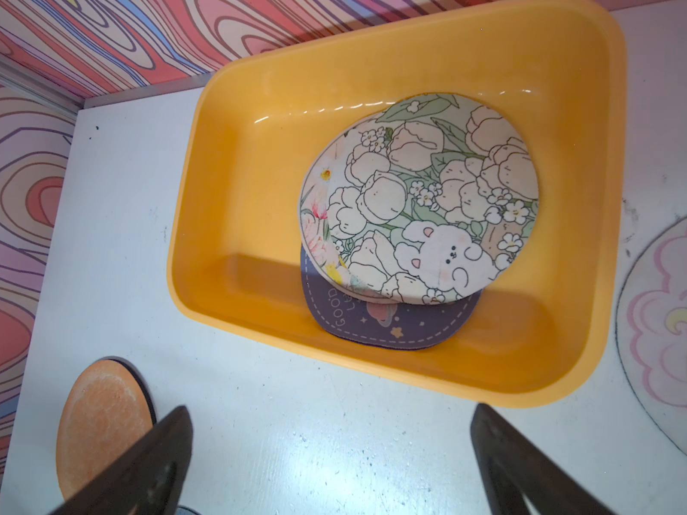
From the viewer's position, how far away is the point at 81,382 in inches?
16.72

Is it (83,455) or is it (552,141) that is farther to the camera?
(83,455)

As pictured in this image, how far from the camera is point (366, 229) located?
267 mm

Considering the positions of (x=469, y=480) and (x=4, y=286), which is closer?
(x=469, y=480)

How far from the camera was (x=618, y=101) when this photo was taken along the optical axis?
0.170 m

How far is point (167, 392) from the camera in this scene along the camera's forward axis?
0.366 m

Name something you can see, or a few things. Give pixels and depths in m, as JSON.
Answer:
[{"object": "floral bunny coaster", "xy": [422, 196], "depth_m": 0.254}, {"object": "dark purple coaster", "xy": [381, 325], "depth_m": 0.255}, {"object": "yellow storage box", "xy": [248, 133], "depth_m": 0.359}]

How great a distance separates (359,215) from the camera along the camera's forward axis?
270mm

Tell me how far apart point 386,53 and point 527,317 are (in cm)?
24.0

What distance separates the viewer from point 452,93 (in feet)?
0.900

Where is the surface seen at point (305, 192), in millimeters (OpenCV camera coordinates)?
(-39, -62, 299)

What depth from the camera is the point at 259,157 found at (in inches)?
13.96

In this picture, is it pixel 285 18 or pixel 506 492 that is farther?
pixel 285 18

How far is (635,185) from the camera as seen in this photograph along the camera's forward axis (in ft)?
0.731

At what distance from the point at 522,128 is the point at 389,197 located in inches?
4.98

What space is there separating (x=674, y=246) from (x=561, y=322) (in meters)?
0.097

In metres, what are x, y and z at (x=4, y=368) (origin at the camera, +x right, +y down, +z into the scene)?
(-0.626, 0.192, 0.517)

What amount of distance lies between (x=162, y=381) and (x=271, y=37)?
1.421 ft
